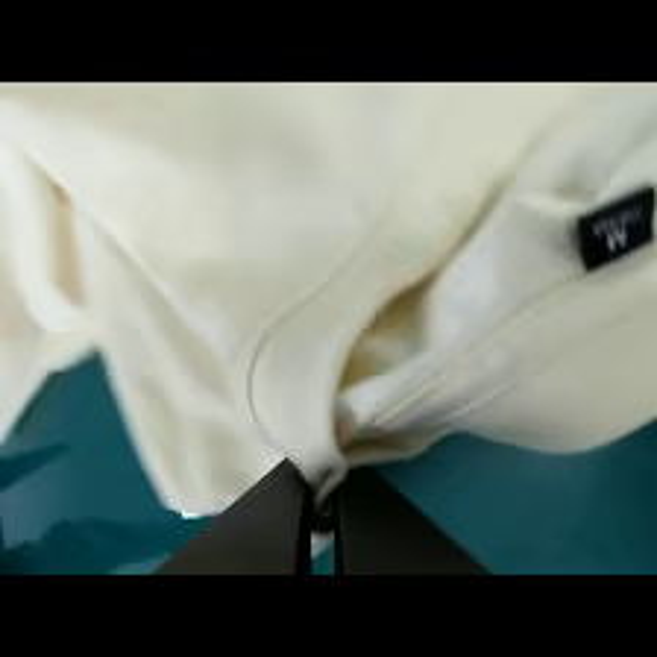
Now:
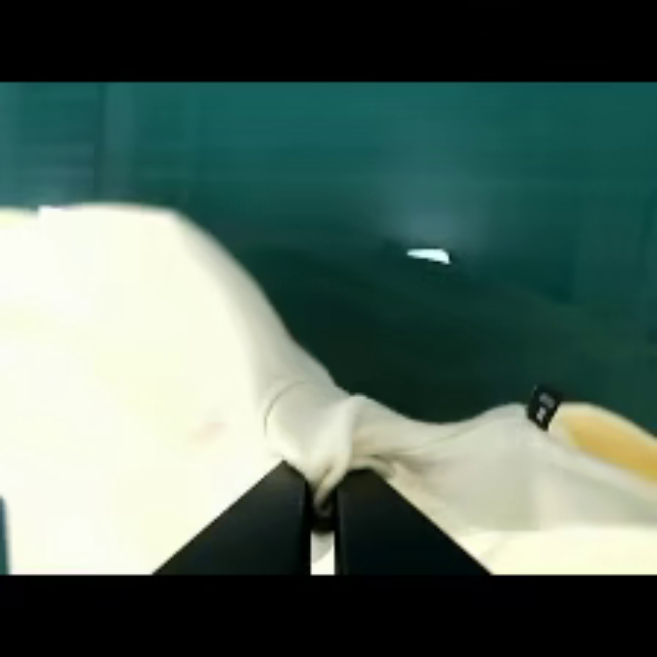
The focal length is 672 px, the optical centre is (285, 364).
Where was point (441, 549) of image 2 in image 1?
on the gripper
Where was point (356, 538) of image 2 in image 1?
on the gripper
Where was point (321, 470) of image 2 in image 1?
moved
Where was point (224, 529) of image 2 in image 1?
on the gripper
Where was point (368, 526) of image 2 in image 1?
on the gripper
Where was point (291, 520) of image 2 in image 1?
on the gripper
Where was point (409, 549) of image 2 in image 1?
on the gripper
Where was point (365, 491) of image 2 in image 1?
on the gripper
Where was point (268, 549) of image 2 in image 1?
on the gripper
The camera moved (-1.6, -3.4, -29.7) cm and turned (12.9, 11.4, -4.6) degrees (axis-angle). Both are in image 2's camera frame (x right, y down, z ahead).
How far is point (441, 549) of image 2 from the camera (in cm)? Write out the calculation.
In image 1: it moves with the camera, so can't triangulate
Depth ≈ 10.9 cm
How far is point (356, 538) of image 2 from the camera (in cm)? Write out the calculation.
In image 1: it moves with the camera, so can't triangulate
Depth ≈ 11.6 cm
